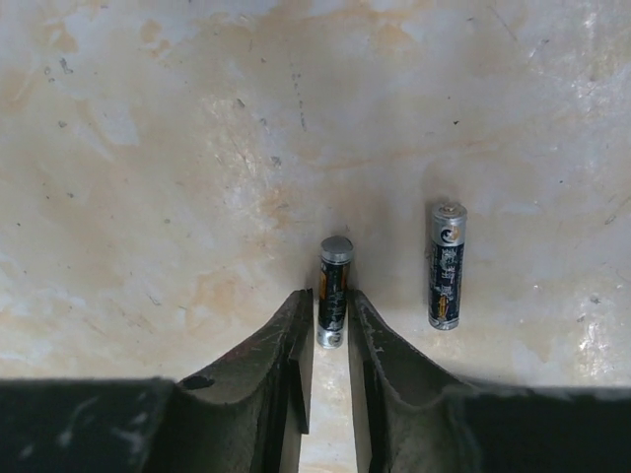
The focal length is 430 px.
How far away does point (x=530, y=224) sit from the point where this was shot? Round it. Spell it out.
twelve centimetres
is point (x=484, y=137) closer than 4.9 centimetres to the camera
no
Is it the case that point (x=245, y=155) is closer to the camera than point (x=544, y=30)?
no
Depth of point (x=436, y=206) from the viewer? Round it. Spell it out.
twelve centimetres
What is the Euclidean distance between point (x=245, y=155) and point (x=436, y=206)? Round it. Spell it out.
six centimetres
Need the closer of point (x=430, y=95) and point (x=545, y=324) to the camera.
point (x=430, y=95)
